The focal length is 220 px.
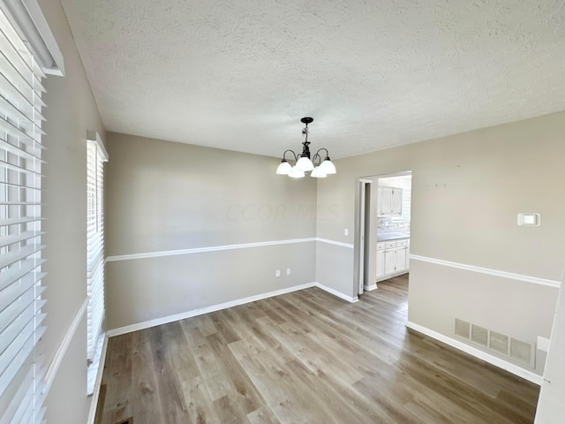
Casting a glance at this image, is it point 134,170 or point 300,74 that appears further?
point 134,170

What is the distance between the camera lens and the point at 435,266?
2797 mm

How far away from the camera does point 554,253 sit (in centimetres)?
200

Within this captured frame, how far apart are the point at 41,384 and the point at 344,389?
2.10m

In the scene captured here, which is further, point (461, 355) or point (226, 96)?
point (461, 355)

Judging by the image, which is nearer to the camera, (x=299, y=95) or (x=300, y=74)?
(x=300, y=74)

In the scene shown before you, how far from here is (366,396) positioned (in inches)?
76.3

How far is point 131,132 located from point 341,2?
2.67 meters

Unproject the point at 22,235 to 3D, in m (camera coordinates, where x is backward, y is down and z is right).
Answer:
(-0.64, 0.07, -0.74)

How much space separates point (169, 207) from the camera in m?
3.05

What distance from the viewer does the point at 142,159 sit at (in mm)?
2836

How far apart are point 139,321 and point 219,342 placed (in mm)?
1116

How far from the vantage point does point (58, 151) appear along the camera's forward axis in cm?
100

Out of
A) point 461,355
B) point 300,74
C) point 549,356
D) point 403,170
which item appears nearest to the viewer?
point 549,356

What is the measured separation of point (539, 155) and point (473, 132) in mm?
596

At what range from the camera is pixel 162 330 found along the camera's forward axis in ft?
9.43

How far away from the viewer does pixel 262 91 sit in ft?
5.50

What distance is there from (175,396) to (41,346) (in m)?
1.56

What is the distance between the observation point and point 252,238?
3.76 m

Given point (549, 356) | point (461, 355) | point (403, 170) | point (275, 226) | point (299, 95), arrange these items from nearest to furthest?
point (549, 356) → point (299, 95) → point (461, 355) → point (403, 170) → point (275, 226)

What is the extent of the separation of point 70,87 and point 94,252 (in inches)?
49.4

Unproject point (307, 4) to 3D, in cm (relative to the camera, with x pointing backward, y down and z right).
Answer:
(-96, -89, 11)

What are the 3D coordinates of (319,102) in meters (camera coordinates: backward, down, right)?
(-1.83, -0.89, 0.30)
